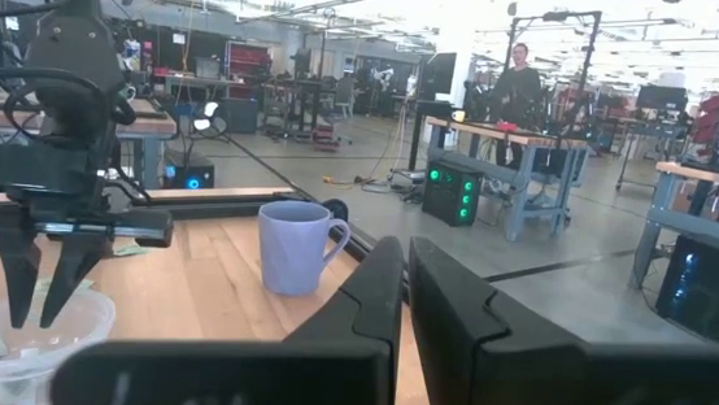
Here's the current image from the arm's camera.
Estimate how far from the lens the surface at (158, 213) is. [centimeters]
38.1 centimeters
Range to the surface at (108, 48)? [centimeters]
35.1 centimeters
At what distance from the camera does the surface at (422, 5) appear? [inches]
206.0 inches
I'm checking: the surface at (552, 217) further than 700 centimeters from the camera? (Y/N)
N
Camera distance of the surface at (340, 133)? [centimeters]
545.7 centimeters
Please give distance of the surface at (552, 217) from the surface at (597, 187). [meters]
1.819 meters
